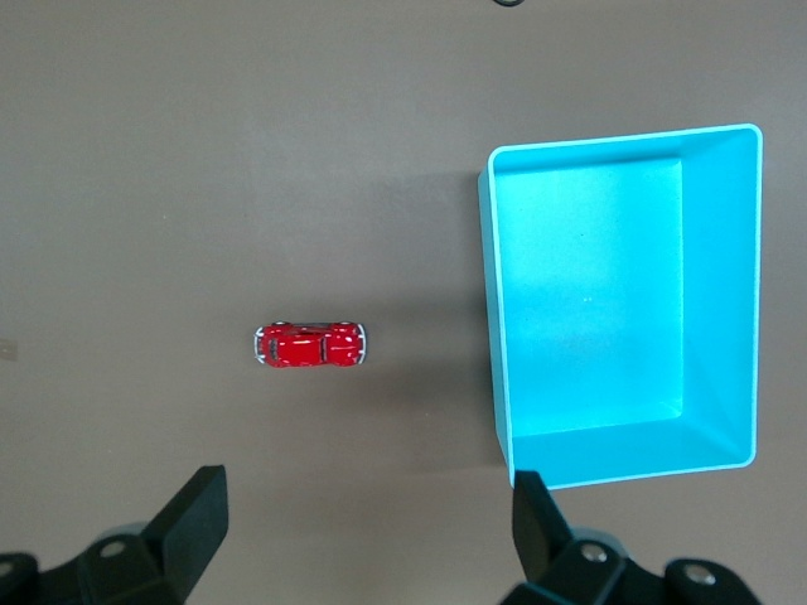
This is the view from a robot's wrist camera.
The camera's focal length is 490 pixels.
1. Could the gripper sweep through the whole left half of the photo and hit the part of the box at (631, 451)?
no
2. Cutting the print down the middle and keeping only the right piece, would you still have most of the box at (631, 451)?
yes
